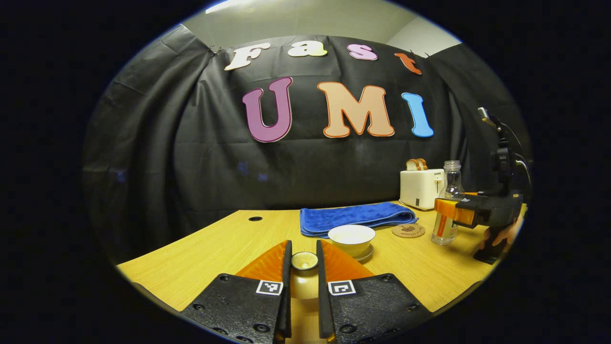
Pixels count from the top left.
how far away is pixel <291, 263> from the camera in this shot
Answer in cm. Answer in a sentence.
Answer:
It's about 11 cm away.
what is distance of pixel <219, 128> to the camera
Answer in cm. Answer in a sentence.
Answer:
Pixel <219, 128> sits about 62 cm away.
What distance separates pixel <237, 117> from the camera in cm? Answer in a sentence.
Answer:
I'd say 63 cm.
